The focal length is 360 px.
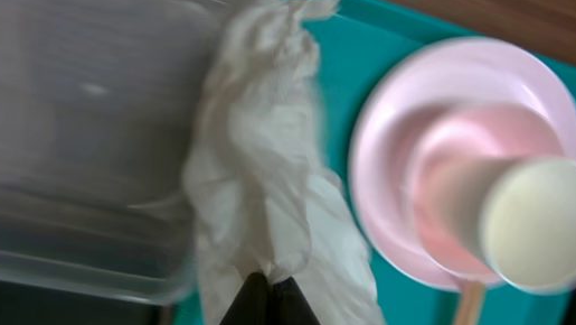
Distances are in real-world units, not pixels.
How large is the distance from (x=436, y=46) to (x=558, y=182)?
119 mm

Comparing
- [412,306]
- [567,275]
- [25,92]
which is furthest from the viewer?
[412,306]

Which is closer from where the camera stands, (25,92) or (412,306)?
(25,92)

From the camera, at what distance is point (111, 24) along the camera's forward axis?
0.799 feet

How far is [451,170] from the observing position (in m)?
0.250

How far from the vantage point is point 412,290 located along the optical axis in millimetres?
298

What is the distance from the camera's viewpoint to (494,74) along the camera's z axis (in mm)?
277

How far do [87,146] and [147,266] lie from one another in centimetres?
9.6

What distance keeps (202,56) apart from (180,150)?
6.9cm

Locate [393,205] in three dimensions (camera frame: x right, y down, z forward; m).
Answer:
(0.080, 0.033, 0.280)

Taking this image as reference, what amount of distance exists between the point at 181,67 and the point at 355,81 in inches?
5.00

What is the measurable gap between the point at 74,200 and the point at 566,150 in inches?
14.66

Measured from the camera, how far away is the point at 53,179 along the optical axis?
0.247 meters

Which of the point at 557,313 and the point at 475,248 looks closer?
the point at 475,248

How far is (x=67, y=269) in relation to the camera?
0.255 metres

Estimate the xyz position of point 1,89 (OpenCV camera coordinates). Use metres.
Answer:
(-0.195, -0.050, 0.237)

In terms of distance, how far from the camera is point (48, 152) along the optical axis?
245 millimetres

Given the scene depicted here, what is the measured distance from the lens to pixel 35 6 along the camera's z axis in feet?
0.771

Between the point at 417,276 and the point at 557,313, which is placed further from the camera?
the point at 557,313

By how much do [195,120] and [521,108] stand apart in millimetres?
223

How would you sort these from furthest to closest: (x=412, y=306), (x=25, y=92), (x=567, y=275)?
(x=412, y=306) → (x=25, y=92) → (x=567, y=275)

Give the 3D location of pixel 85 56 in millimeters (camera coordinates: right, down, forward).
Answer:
(-140, -73, 243)

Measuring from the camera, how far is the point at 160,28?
24.9 cm
